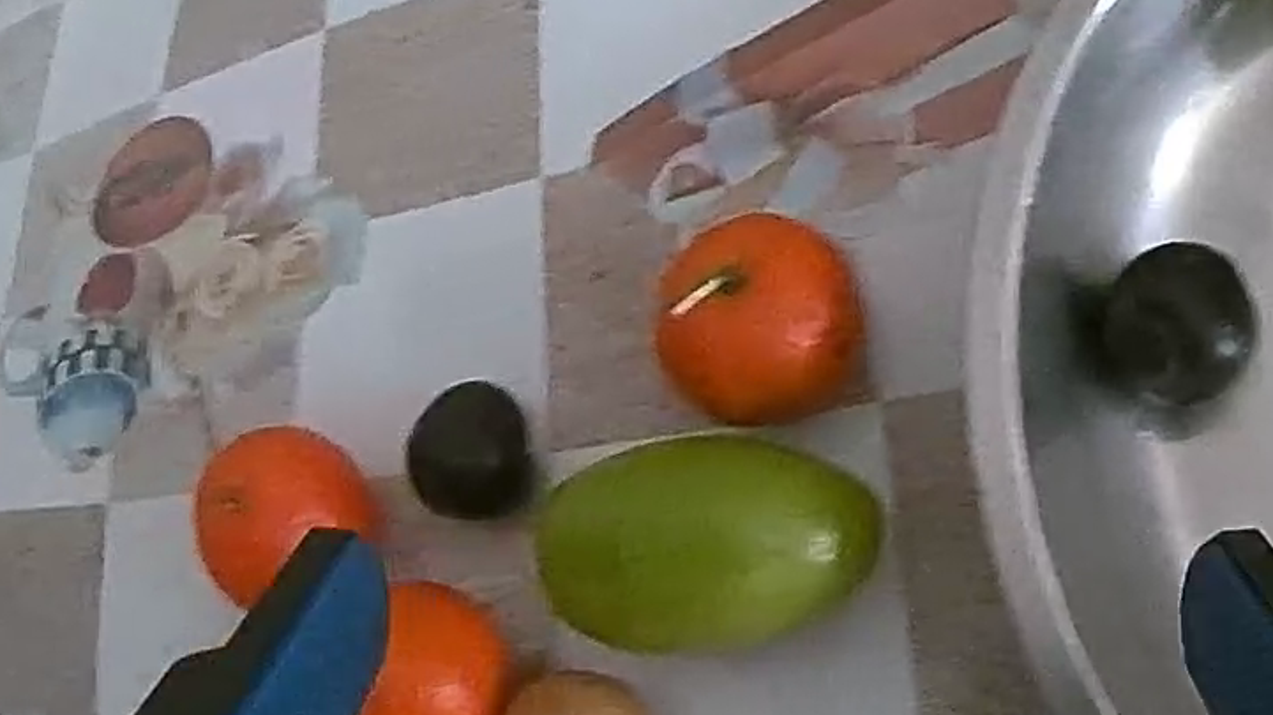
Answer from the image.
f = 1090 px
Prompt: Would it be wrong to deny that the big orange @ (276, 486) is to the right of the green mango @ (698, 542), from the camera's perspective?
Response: no

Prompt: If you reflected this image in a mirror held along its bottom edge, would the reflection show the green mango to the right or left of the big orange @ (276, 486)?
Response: right

